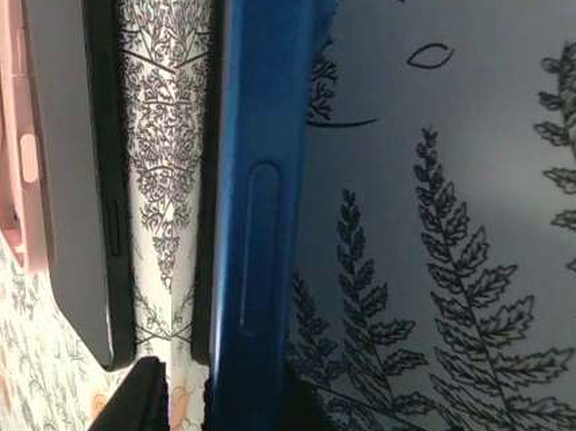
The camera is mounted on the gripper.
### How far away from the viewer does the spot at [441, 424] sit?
Close to 8.6cm.

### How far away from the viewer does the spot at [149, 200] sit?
Close to 15.3cm.

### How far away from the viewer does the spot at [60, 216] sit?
Close to 19.5cm.

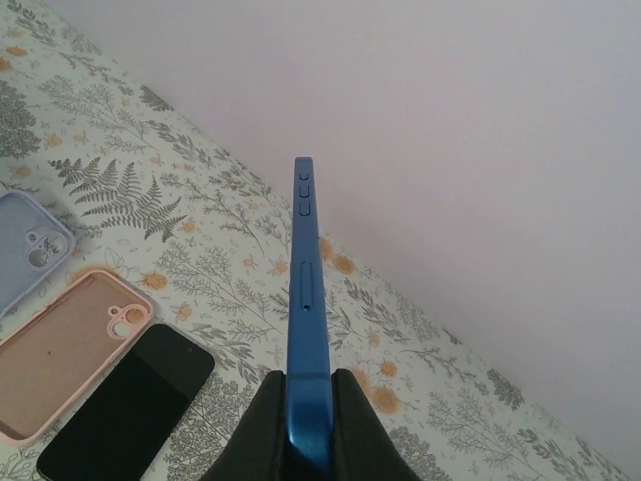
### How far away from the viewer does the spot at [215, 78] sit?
Close to 54.5cm.

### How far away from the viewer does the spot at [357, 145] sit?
Close to 49.8cm.

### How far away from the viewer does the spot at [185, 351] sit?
Close to 39.4cm.

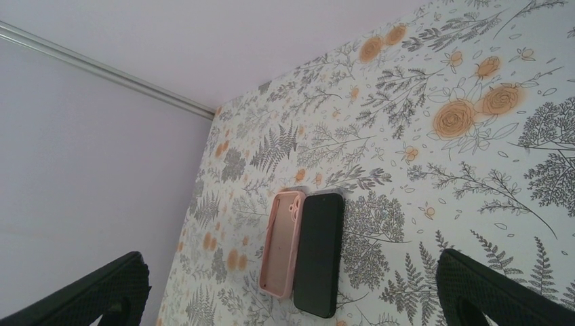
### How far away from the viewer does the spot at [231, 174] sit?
Close to 67.1cm.

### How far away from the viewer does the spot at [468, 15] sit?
Close to 30.4cm.

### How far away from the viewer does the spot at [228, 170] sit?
Close to 69.2cm.

